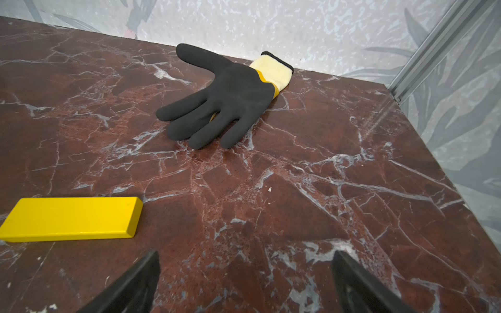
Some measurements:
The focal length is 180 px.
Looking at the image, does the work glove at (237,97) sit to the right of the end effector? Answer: nope
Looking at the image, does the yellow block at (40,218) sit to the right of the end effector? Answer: nope
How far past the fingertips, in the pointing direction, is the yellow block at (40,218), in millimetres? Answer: Roughly 42 millimetres ahead of the tips.
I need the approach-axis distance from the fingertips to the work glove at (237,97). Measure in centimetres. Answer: About 19.2 centimetres, forward only.
